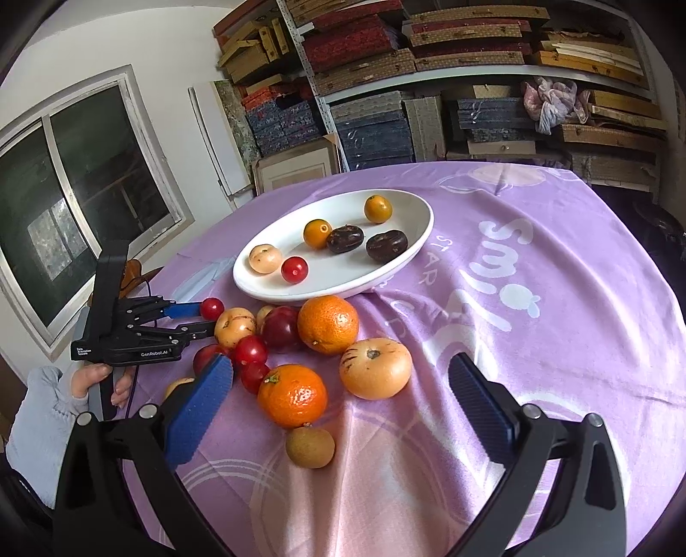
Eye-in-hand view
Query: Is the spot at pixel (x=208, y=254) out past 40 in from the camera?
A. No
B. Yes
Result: A.
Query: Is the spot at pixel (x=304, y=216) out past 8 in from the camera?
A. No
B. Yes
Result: B.
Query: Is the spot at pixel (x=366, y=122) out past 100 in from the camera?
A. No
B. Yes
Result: A.
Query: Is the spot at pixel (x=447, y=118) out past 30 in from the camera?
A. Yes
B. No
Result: A.
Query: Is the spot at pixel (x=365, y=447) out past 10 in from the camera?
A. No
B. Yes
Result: A.
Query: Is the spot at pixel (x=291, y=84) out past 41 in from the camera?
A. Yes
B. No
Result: A.
